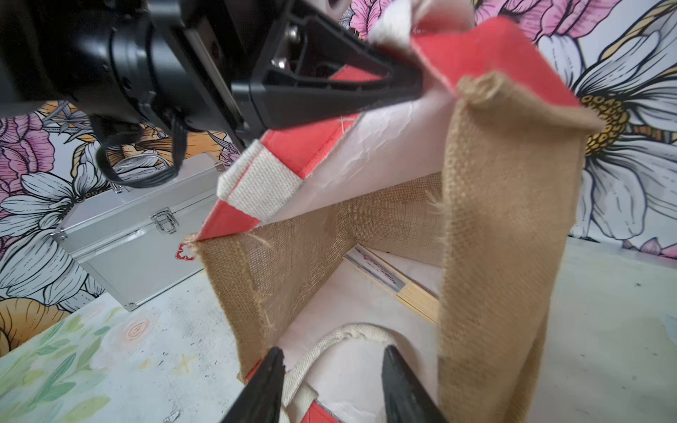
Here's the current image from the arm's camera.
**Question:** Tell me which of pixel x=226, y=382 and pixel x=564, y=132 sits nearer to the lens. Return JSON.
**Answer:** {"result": "pixel x=564, y=132"}

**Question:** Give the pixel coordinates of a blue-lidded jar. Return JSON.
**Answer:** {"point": null}

